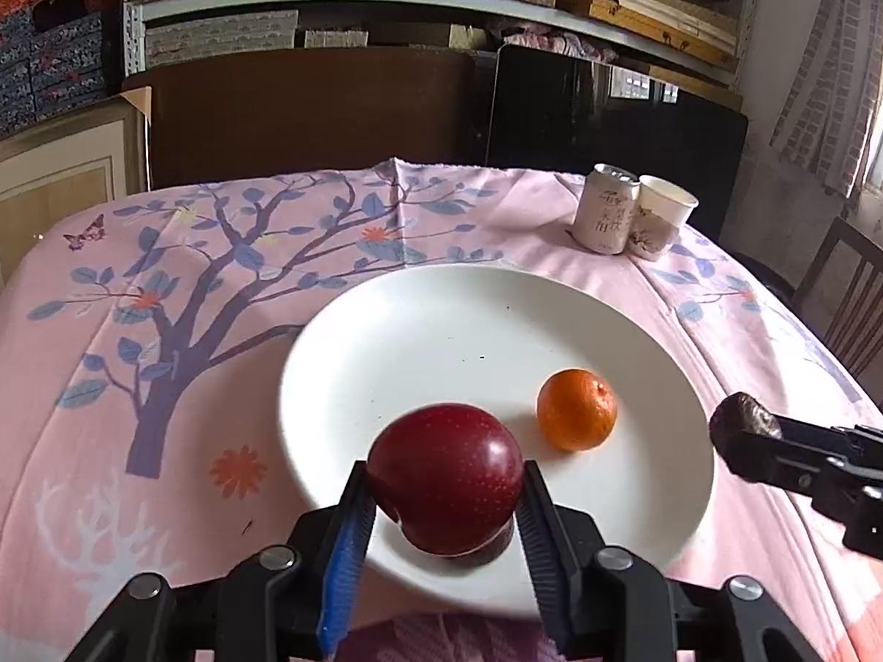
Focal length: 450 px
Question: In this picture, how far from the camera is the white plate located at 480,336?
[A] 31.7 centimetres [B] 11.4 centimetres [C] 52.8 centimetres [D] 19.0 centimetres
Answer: [A] 31.7 centimetres

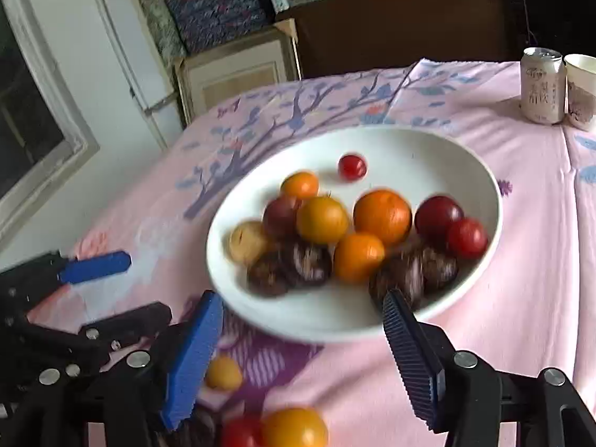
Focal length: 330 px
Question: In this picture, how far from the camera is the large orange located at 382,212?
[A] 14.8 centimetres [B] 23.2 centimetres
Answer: [B] 23.2 centimetres

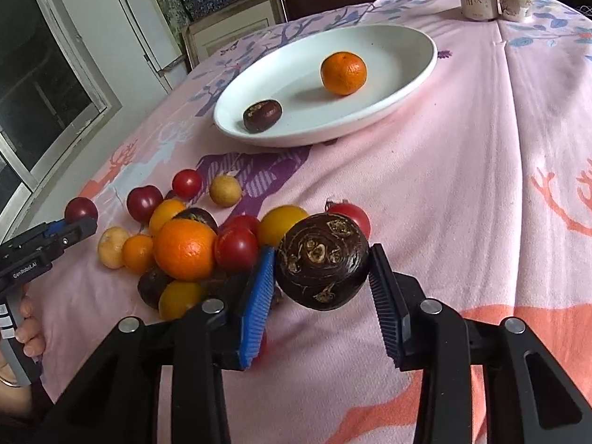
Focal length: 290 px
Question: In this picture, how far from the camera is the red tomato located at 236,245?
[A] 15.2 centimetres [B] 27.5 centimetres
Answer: [A] 15.2 centimetres

